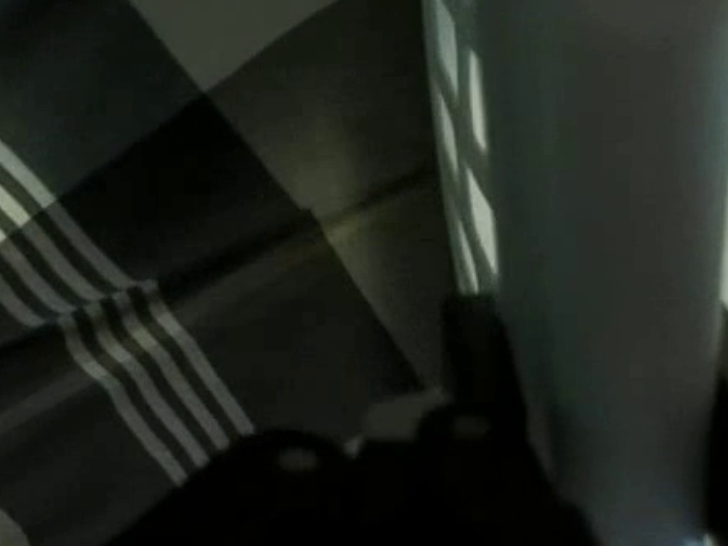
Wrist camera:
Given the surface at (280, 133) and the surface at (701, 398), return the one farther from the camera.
the surface at (280, 133)
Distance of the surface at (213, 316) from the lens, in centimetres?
41.7 centimeters
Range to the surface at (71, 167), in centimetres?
38.5 centimeters
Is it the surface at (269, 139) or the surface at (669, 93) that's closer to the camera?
the surface at (669, 93)
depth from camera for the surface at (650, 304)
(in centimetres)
12.8 centimeters
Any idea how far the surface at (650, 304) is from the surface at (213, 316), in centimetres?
30.1 centimeters
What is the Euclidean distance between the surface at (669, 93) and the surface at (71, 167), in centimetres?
29.5 centimeters
